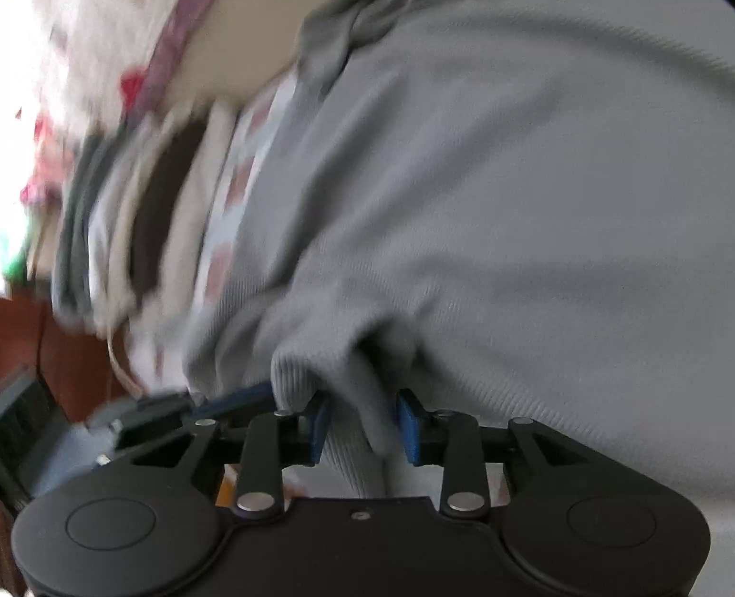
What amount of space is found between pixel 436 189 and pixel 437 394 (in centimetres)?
11.2

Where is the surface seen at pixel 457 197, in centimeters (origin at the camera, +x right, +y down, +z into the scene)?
(4.8, -5.5, 18.3)

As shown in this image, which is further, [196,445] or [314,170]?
[314,170]

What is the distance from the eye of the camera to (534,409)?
12.9 cm

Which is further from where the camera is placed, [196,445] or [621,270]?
[621,270]

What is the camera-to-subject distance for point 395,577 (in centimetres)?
4.0

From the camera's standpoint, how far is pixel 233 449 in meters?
0.084

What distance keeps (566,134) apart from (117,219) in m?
0.544

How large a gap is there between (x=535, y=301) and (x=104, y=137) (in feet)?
2.098

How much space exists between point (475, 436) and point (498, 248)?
3.95 inches

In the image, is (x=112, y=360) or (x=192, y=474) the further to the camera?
(x=112, y=360)

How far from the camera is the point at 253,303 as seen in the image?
0.880 ft

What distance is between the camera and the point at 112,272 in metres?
0.409

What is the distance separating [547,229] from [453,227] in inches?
2.03

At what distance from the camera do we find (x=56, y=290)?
1.229 feet

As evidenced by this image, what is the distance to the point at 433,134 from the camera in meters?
0.204

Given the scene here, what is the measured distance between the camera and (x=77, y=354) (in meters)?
0.611

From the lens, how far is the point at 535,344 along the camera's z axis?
0.451ft

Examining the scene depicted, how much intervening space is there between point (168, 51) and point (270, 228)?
0.441m

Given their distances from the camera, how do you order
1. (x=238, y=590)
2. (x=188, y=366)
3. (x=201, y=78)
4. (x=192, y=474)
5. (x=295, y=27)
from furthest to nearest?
1. (x=201, y=78)
2. (x=295, y=27)
3. (x=188, y=366)
4. (x=192, y=474)
5. (x=238, y=590)

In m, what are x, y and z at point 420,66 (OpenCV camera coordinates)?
(0.041, -0.176, 0.227)

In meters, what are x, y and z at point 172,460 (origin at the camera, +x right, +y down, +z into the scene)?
(-0.050, 0.041, 0.075)

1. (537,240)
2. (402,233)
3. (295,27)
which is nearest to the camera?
(537,240)
